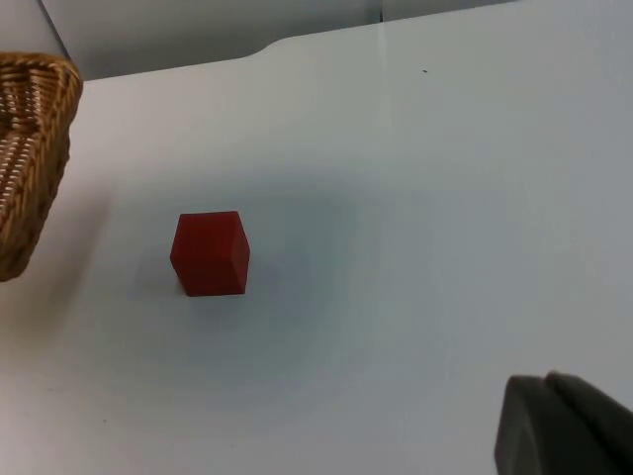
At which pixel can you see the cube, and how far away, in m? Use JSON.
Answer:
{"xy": [210, 253], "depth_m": 0.464}

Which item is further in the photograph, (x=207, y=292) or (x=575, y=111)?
(x=575, y=111)

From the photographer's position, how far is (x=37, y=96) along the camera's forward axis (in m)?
0.452

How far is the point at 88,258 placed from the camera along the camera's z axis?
0.553 metres

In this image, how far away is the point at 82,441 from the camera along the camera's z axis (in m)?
0.435

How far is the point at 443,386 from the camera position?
426mm

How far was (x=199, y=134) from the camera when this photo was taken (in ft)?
2.143

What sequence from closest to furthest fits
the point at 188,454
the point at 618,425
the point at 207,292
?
the point at 618,425
the point at 188,454
the point at 207,292

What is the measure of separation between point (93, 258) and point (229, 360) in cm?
18.0

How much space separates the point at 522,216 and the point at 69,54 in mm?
615

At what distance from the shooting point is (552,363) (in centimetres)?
42.7

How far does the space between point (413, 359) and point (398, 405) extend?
0.038 m

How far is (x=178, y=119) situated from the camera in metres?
0.675

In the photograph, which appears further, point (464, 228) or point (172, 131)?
point (172, 131)

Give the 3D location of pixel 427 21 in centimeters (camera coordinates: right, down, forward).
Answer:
(13.6, -28.4, 73.8)

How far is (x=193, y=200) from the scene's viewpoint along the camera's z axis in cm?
58.6

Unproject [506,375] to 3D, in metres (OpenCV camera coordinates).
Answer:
(0.134, 0.085, 0.425)

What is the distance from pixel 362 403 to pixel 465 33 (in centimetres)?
48.5
